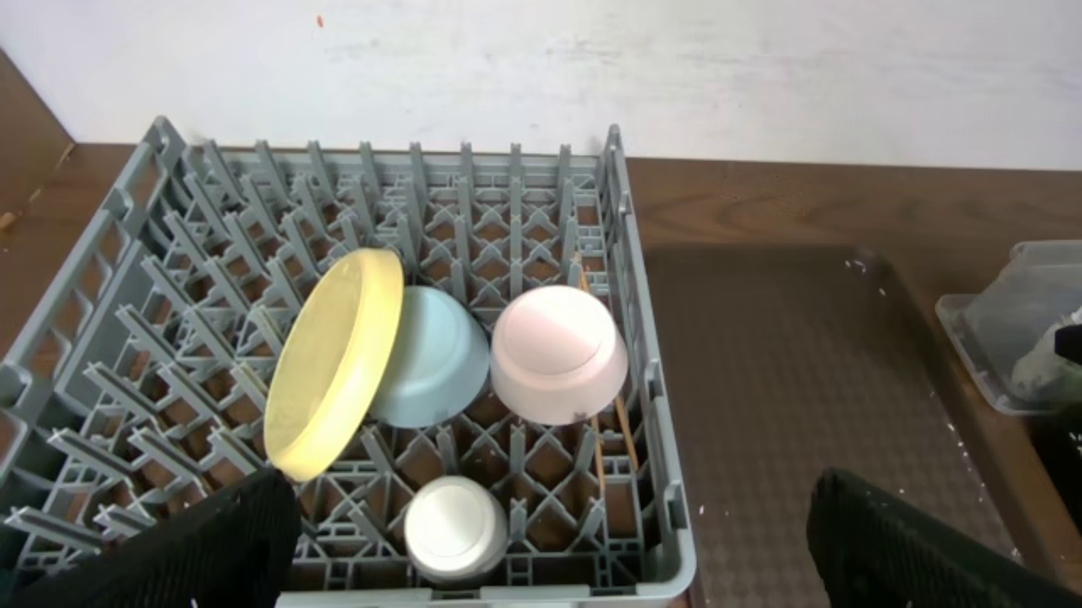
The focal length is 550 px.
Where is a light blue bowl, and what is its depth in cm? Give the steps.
Position in the image: (433, 380)
Edge pixels: (418, 426), (456, 300)
Size in the image = √((456 - 418)² + (426 - 300)²) = 132 px
Actual size ≈ 10.4 cm
Depth = focal length × actual size / size in the image = 550 × 10.4 / 132 = 43.3 cm
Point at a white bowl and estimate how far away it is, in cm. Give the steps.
Position in the image: (558, 343)
Edge pixels: (558, 286), (558, 424)
Size in the image = 424 - 286 = 138 px
Actual size ≈ 11.3 cm
Depth = focal length × actual size / size in the image = 550 × 11.3 / 138 = 45.0 cm
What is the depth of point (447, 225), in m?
0.62
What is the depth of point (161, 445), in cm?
40.4
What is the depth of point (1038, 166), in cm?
73.1
